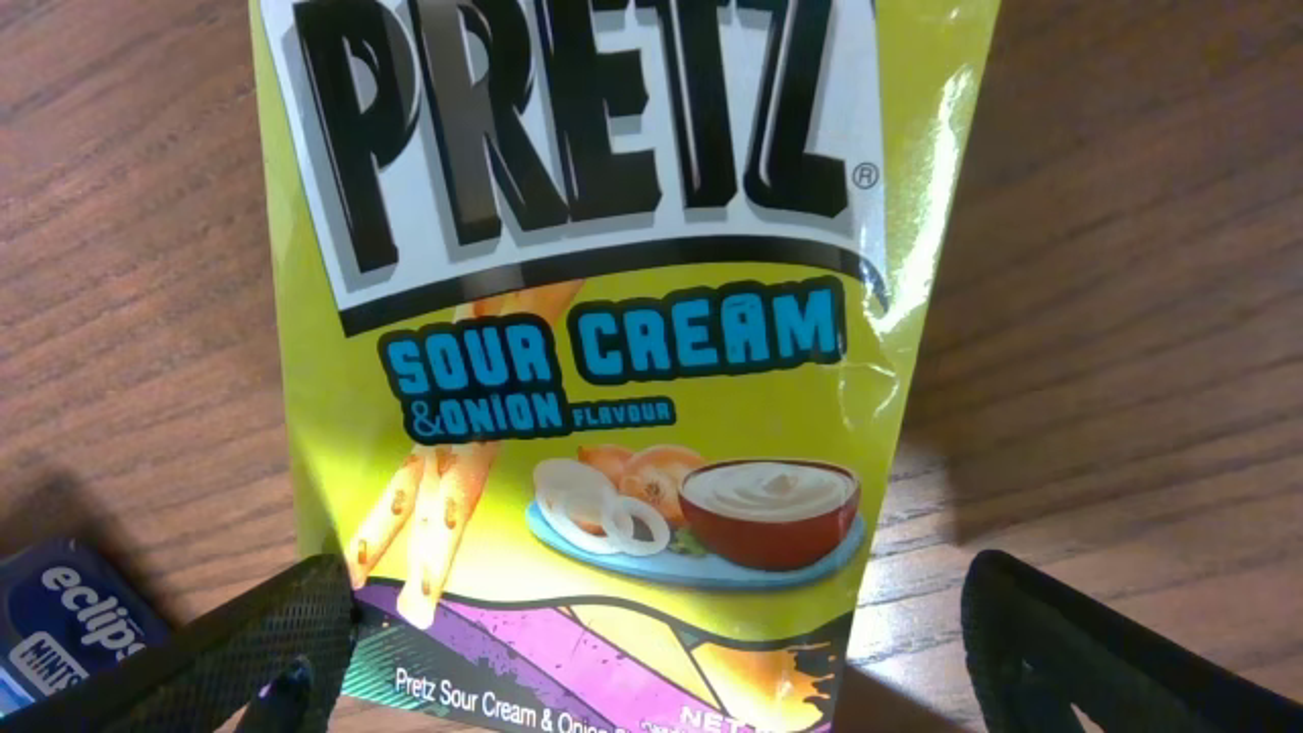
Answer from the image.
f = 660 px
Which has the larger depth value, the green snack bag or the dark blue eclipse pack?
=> dark blue eclipse pack
